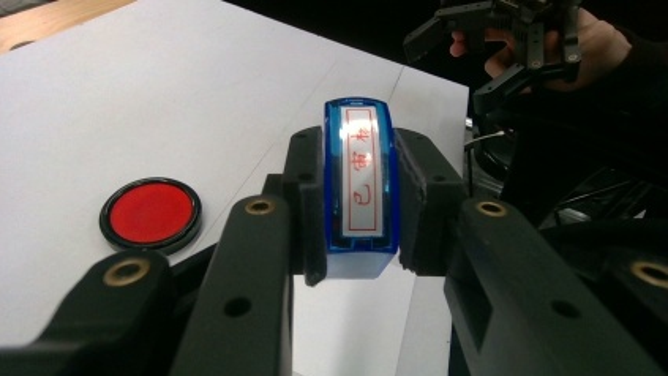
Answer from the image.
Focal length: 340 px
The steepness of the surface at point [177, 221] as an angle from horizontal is 2 deg.
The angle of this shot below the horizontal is 46 deg.
